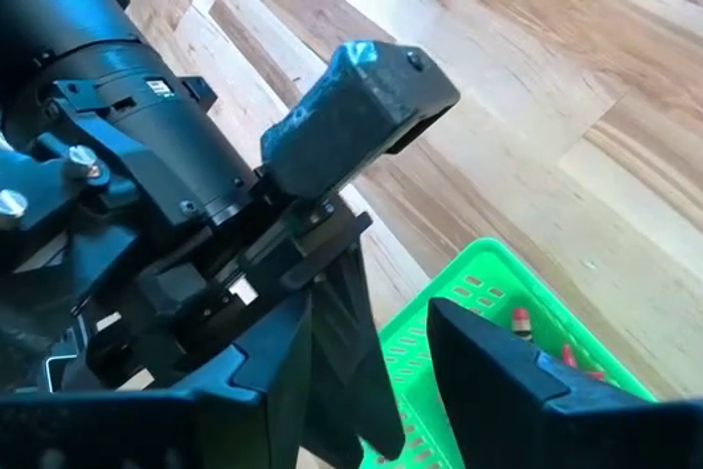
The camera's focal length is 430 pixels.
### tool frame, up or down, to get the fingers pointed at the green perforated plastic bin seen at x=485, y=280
down

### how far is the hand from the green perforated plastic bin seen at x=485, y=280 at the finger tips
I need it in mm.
100mm

